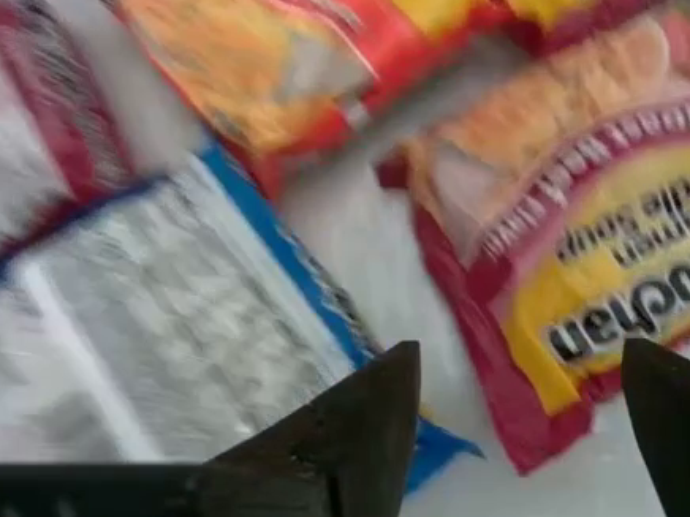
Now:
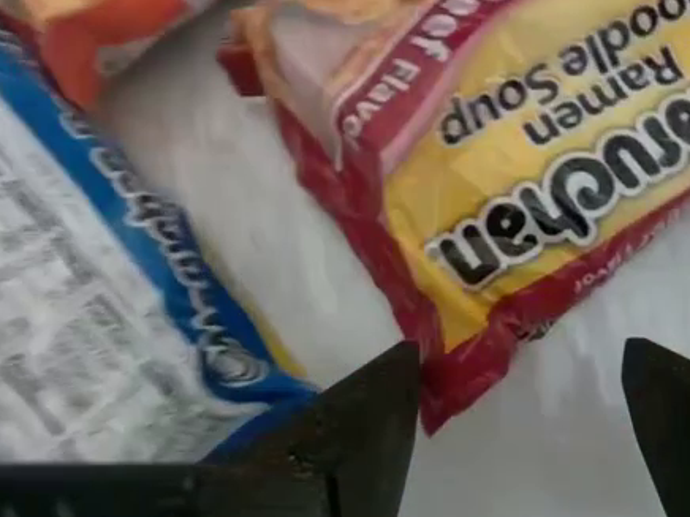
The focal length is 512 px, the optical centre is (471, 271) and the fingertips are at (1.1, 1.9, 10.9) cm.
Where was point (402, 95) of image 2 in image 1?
[528, 223]
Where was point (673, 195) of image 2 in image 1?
out of view
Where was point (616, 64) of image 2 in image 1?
[680, 211]
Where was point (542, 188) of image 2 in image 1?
[624, 298]
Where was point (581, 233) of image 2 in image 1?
[650, 331]
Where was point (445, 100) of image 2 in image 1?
[560, 229]
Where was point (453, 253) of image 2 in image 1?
[557, 339]
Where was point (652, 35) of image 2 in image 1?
out of view
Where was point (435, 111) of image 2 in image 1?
[552, 236]
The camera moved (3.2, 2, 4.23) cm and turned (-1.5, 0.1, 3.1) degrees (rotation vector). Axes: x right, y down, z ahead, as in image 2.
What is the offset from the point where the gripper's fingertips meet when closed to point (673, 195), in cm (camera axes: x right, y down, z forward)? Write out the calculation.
In image 1: out of view, so can't triangulate
Depth by eye ≈ 10.6 cm
Right of the camera = (x − centre x) × depth ÷ focal length = (673 − 471) × 10.6 ÷ 512 = 4.2 cm
Down from the camera = (y − centre y) × depth ÷ focal length = (195 − 271) × 10.6 ÷ 512 = -1.6 cm
Offset = (right, down, depth) − fingertips = (4.2, -1.6, 10.6) − (1.1, 1.9, 10.9) = (3.1, -3.5, -0.3) cm
Between the fingers? no
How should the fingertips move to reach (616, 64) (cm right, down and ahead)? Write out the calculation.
In image 1: (680, 211)
Lens distortion: small
With the camera's turn undone = (680, 211) rotated by (1.5, -0.1, -3.1) degrees = (676, 186)
Disparity in y = 186 − 64 = 122 px
Pixels from centre = 186 − 271 = -85 px
Depth = (focal length × move down − pixels from centre × move ahead) ÷ disparity = (512 × 2 − (-85) × 4.23) ÷ 122 = (1024 − (-359.55)) ÷ 122 = 1383.55 ÷ 122 = 11.3 cm
Right of the camera = (x − centre x) × depth ÷ focal length = (616 − 471) × 11.3 ÷ 512 = 3.2 cm
Down from the camera = (y − centre y) × depth ÷ focal length = (64 − 271) × 11.3 ÷ 512 = -4.6 cm
Offset = (right, down, depth) − fingertips = (3.2, -4.6, 11.3) − (1.1, 1.9, 10.9) = (2.1, -6.5, 0.4) cm
Between the fingers? no
